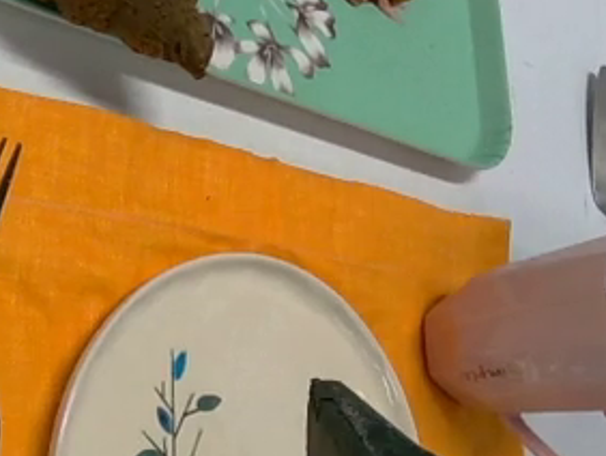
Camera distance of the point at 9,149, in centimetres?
30.9
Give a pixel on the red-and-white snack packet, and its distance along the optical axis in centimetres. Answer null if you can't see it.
null
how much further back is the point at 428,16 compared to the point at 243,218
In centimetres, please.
16.3
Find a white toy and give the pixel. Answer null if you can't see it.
null
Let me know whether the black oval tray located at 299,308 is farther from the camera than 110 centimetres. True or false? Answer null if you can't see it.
null
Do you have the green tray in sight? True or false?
True.
